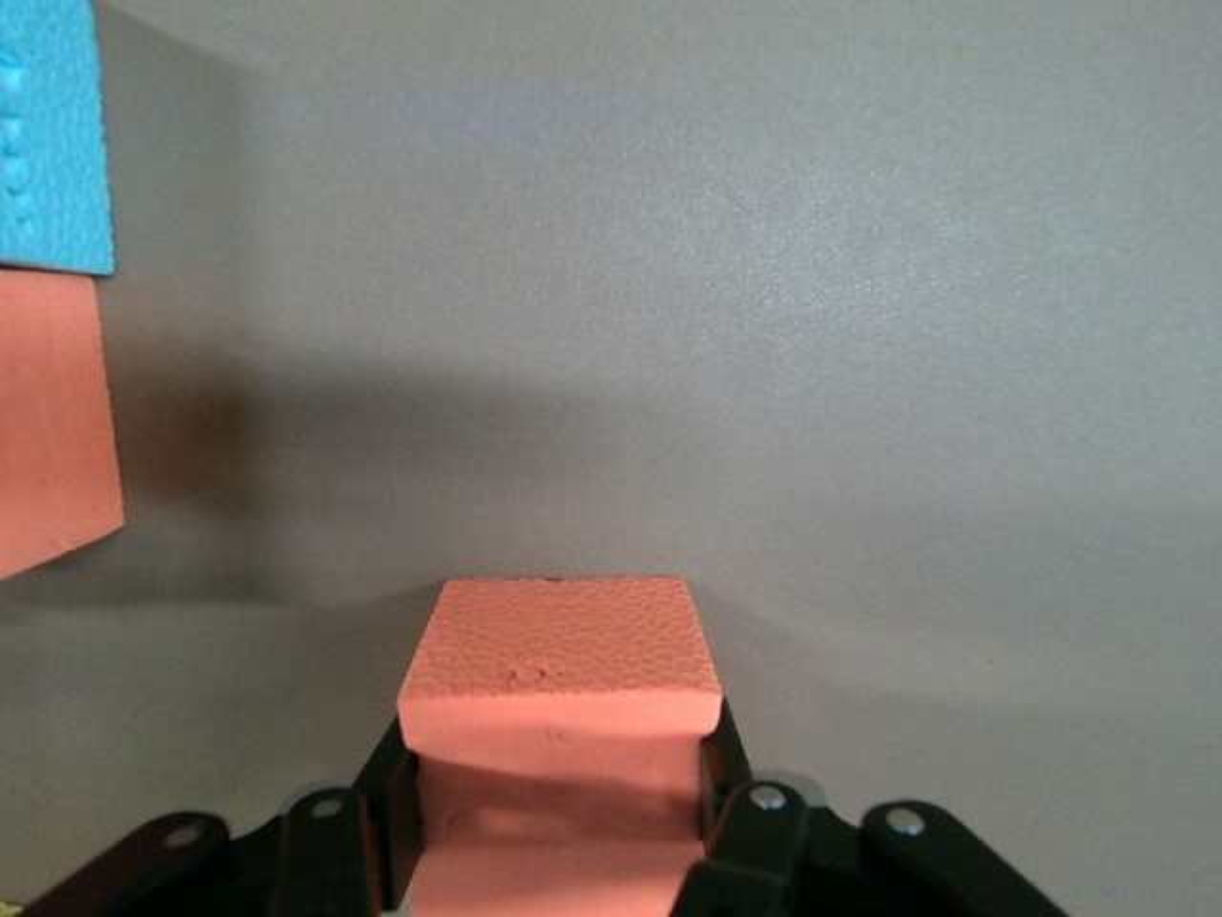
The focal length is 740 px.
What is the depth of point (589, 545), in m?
0.18
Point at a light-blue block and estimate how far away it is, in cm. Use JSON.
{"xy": [52, 148], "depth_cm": 14.9}
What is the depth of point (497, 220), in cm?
16.9
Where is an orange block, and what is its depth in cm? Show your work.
Location: (62, 501)
Edge pixels: (61, 274), (61, 553)
Size in the image = 553 - 274 = 279 px
Real size ≈ 6.0 cm
Distance from the camera = focal length · real size / size in the image = 740 · 6.0 / 279 = 15.9 cm
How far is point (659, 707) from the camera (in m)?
0.13
